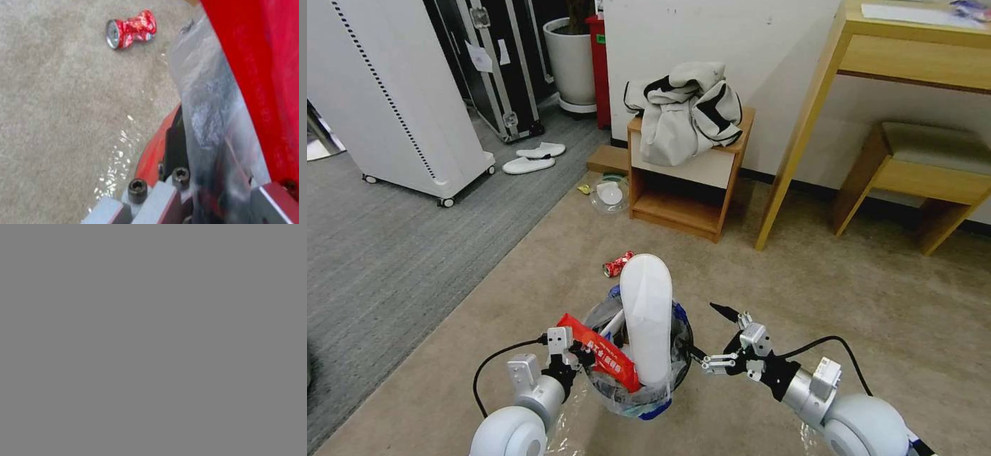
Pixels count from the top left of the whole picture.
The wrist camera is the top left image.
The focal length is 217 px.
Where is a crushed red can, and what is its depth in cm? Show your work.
Location: (131, 28)
Edges: (106, 37), (156, 23)
Apparent size = √((156 − 106)² + (37 − 23)²) = 52 px
True size ≈ 13.7 cm
Distance = focal length × true size ÷ apparent size = 217 × 13.7 ÷ 52 = 57.2 cm
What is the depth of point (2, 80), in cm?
41.7
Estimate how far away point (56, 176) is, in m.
0.39
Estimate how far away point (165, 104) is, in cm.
55.2
